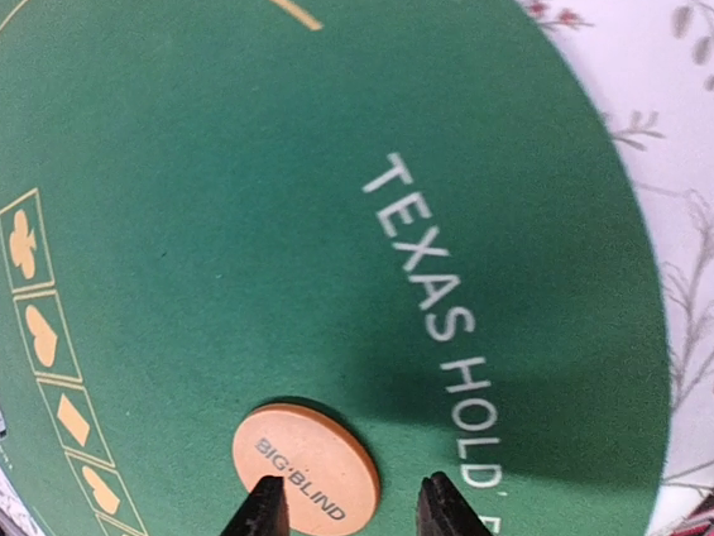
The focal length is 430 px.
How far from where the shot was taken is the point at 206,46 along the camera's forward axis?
0.103 meters

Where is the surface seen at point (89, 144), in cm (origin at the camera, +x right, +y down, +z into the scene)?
(-9.5, -4.4, 12.8)

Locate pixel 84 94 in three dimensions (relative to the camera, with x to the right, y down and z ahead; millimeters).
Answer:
(-99, -63, 126)

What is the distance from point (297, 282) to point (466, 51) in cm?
6.7

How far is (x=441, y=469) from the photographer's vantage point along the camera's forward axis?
0.336 feet

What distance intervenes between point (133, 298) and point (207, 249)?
4.2cm

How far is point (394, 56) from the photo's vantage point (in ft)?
0.284

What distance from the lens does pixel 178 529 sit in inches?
6.25

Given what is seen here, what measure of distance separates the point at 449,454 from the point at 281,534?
46 mm

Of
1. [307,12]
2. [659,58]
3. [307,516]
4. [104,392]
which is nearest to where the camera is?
[659,58]

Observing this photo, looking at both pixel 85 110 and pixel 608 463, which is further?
pixel 85 110

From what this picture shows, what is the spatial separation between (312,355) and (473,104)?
72mm

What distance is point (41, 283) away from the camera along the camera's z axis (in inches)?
6.27

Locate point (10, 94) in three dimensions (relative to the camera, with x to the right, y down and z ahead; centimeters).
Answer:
(-16.5, -8.4, 14.8)

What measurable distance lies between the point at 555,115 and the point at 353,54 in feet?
0.152

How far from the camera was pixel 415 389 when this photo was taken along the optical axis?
0.330 feet

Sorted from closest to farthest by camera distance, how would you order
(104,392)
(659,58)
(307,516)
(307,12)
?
(659,58)
(307,12)
(307,516)
(104,392)

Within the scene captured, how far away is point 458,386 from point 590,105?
2.69 inches

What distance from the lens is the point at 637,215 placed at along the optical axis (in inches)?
2.94

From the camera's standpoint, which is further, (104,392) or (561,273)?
(104,392)

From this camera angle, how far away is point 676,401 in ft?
0.256

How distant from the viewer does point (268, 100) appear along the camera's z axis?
0.100 meters

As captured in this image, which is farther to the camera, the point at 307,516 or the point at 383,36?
the point at 307,516
